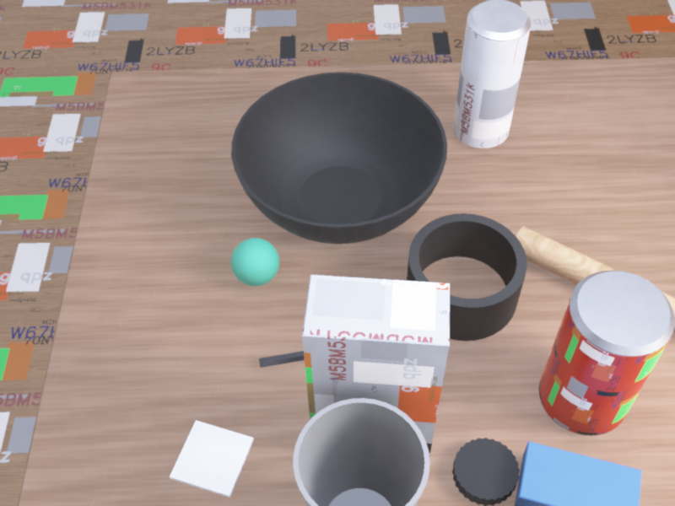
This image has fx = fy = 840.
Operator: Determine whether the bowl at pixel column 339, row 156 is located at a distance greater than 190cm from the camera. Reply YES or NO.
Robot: NO
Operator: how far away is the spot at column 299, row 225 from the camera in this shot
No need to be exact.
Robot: 66cm
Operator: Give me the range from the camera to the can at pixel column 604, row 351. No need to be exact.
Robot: 52cm
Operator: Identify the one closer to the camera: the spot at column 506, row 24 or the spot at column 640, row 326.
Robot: The spot at column 640, row 326
